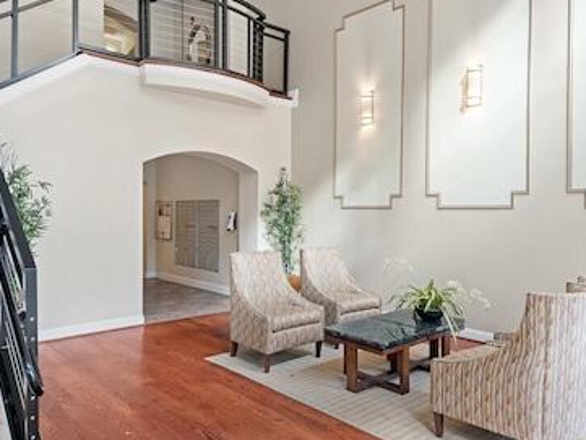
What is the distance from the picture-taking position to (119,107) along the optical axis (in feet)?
17.6

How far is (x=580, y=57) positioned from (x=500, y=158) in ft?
3.62

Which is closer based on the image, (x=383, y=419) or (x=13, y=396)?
(x=13, y=396)

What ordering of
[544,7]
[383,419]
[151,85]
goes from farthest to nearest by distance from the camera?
1. [151,85]
2. [544,7]
3. [383,419]

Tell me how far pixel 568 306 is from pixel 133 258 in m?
4.48

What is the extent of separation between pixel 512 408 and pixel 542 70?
3.40m

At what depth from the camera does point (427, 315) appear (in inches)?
152

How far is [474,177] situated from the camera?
5.13m

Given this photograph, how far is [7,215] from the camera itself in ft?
7.11

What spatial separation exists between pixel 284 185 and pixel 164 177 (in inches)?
128

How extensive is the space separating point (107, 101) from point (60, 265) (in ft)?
6.14

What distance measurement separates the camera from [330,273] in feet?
17.6

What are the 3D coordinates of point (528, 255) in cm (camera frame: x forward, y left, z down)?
(475, -229, 35)

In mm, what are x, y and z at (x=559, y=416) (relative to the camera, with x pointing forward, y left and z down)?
(2547, -1387, 1026)

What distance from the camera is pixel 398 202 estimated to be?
5847 mm

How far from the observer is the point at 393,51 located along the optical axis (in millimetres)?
5877

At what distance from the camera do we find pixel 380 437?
296 cm

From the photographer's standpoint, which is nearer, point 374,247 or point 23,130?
point 23,130

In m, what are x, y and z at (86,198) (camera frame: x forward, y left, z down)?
(5.13, 2.26, -0.23)

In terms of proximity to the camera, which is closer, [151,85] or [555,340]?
[555,340]

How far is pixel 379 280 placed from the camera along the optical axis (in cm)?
607

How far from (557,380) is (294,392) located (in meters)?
1.85

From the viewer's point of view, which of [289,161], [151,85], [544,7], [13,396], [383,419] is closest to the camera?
[13,396]
